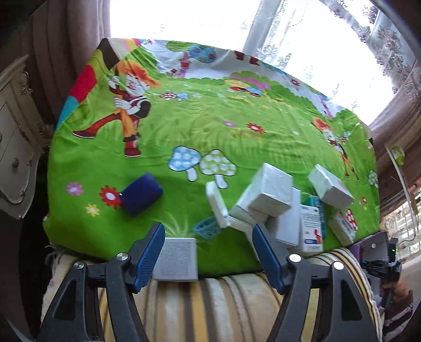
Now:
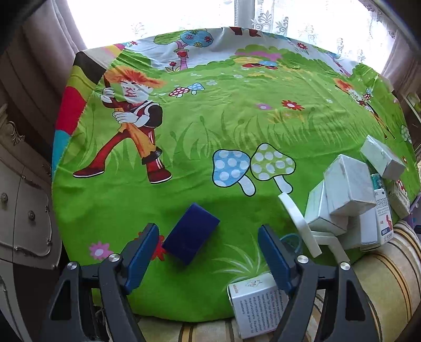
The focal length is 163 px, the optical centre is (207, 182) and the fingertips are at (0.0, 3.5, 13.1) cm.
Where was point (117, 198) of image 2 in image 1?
[98, 158]
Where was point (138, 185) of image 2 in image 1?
[115, 154]
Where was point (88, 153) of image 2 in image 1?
[87, 121]
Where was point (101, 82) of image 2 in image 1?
[113, 70]
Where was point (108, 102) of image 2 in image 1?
[112, 88]
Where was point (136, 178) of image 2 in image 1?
[115, 149]
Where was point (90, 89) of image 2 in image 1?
[103, 72]
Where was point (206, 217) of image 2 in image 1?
[153, 184]
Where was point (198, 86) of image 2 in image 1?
[184, 96]
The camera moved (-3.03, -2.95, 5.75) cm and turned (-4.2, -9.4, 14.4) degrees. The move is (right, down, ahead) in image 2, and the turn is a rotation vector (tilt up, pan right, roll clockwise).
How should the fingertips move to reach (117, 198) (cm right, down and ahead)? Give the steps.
Same point in image 1: (98, 158)
Lens distortion: large, but it mostly cancels out here
With the camera's turn undone = (98, 158) rotated by (4.2, 9.4, -14.4) degrees = (129, 171)
Disparity in y = 171 - 198 = -27 px
Pixels from centre = 171 - 182 = -11 px
Depth = (focal length * move down - pixels from centre * move ahead) / disparity = (163 * (-2.95) - (-11) * 5.75) / (-27) = (-480.85 - (-63.25)) / (-27) = -417.6 / (-27) = 15.5 cm
Right of the camera ≈ -9.7 cm
Down from the camera ≈ 1.8 cm
From the fingertips = (right, down, depth) - fingertips = (-9.7, 1.8, 15.5) - (0.0, 3.5, 13.1) = (-9.7, -1.7, 2.4) cm
If I closed now, would that point be between the fingertips? no
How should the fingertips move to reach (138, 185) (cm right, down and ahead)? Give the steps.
Same point in image 1: (115, 154)
Lens distortion: large, but it mostly cancels out here
With the camera's turn undone = (115, 154) rotated by (4.2, 9.4, -14.4) degrees = (142, 163)
Disparity in y = 163 - 185 = -22 px
Pixels from centre = 163 - 182 = -19 px
Depth = (focal length * move down - pixels from centre * move ahead) / disparity = (163 * (-2.95) - (-19) * 5.75) / (-22) = (-480.85 - (-109.25)) / (-22) = -371.6 / (-22) = 16.9 cm
Right of the camera ≈ -7.7 cm
Down from the camera ≈ 0.4 cm
From the fingertips = (right, down, depth) - fingertips = (-7.7, 0.4, 16.9) - (0.0, 3.5, 13.1) = (-7.7, -3.1, 3.8) cm
If I closed now, would that point be between the fingertips? no
